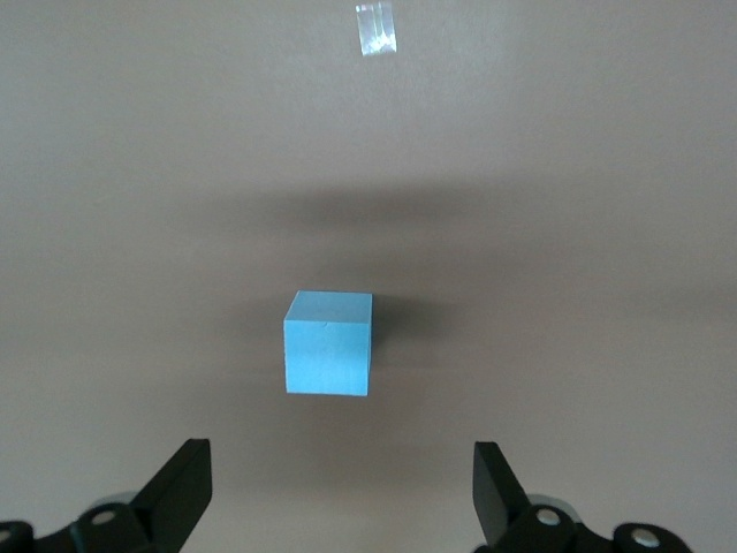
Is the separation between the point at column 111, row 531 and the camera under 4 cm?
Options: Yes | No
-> No
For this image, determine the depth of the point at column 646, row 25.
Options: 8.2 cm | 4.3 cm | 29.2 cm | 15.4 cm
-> 29.2 cm
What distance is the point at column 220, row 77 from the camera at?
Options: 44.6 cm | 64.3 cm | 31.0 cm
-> 31.0 cm
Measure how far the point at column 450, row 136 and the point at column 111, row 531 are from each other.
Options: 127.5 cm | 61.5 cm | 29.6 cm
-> 29.6 cm
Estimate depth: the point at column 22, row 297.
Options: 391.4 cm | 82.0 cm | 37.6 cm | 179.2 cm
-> 37.6 cm
